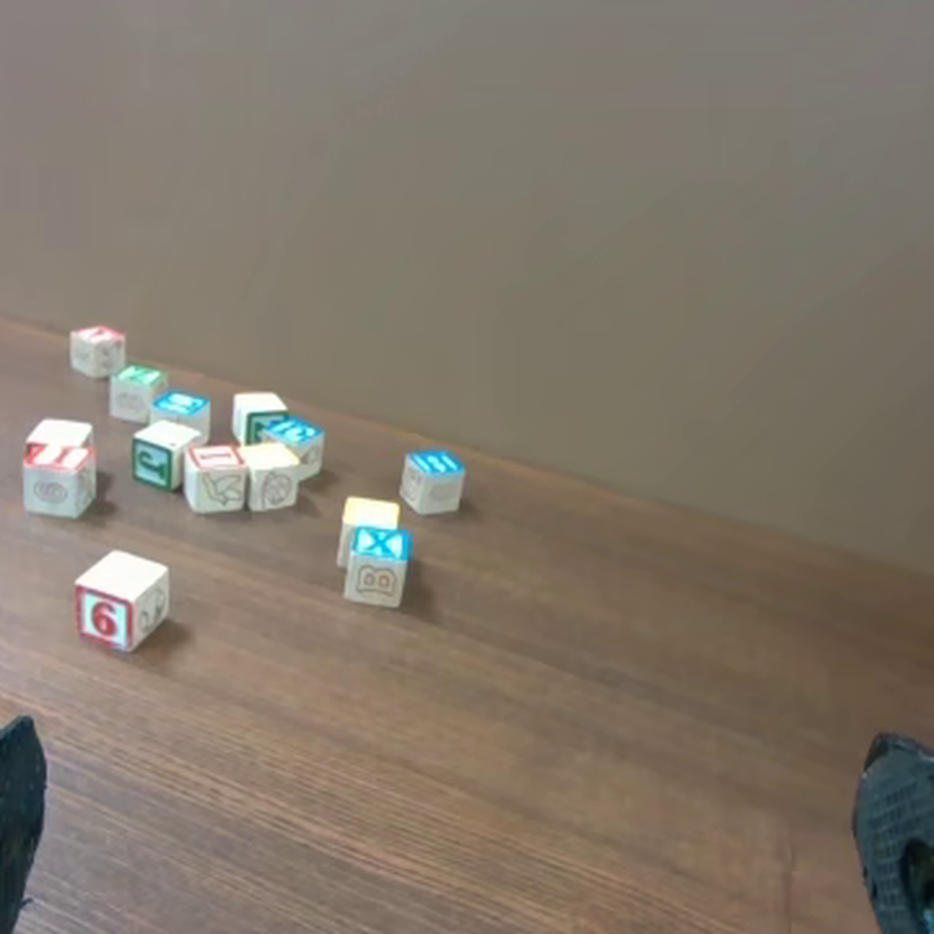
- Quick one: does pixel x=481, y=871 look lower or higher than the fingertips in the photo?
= Lower
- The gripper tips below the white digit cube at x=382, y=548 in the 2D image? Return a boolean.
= True
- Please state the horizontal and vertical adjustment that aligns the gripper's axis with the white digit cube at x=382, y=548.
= Left: 38 millimeters, then down: 153 millimeters
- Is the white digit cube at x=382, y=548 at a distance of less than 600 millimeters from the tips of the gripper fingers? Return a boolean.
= True
